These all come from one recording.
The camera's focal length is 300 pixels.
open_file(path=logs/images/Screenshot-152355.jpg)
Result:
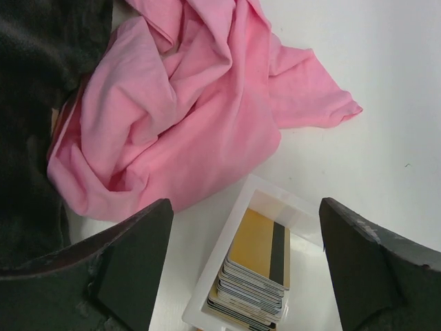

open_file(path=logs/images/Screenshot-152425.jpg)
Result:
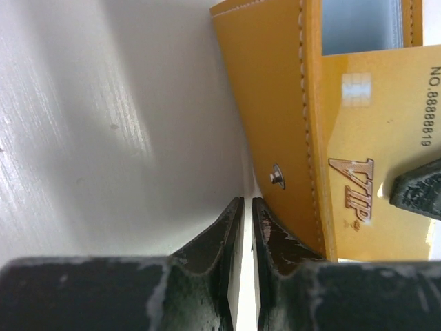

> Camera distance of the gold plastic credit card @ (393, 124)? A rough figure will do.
Roughly 3 inches.
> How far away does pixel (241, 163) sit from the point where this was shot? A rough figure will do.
6 inches.
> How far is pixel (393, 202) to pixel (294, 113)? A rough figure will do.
Around 2 inches, point to point.
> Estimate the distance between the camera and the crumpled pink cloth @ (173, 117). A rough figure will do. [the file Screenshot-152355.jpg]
10 inches.
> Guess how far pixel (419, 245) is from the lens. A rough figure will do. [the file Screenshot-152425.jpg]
I'd say 4 inches.
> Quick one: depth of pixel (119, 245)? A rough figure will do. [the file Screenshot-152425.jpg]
Roughly 5 inches from the viewpoint.
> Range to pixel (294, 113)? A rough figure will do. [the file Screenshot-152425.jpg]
I'd estimate 4 inches.
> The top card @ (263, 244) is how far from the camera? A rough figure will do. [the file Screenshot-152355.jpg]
About 10 inches from the camera.
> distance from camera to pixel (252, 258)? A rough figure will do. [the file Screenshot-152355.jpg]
9 inches or so.
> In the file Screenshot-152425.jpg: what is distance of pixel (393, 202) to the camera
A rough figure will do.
4 inches, roughly.
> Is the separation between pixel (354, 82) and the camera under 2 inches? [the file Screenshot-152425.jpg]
no
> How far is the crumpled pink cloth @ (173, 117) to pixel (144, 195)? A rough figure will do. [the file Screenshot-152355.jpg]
roughly 3 inches
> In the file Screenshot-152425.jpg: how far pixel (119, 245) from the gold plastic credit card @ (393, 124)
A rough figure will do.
Roughly 4 inches.
